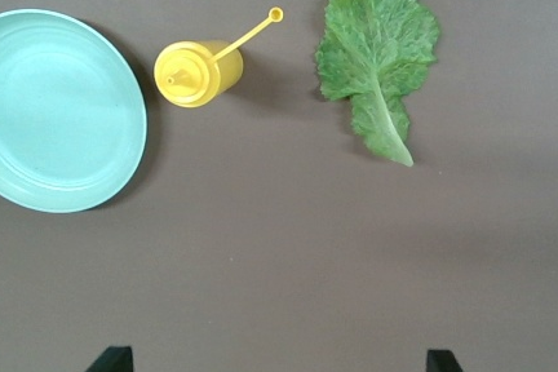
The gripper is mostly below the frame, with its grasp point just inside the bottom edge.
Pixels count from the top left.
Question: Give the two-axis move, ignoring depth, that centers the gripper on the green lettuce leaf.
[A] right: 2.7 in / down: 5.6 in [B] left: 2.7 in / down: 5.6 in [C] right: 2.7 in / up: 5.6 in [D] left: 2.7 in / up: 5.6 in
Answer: C

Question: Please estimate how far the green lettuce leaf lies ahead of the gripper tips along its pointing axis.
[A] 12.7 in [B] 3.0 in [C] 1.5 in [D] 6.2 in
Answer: A

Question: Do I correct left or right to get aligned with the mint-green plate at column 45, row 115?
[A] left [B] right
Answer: A

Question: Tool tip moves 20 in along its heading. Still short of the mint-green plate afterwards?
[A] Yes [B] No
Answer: B

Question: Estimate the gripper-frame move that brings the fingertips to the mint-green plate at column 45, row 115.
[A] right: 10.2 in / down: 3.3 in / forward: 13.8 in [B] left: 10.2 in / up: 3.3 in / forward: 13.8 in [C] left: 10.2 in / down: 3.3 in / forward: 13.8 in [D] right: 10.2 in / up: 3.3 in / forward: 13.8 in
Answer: B

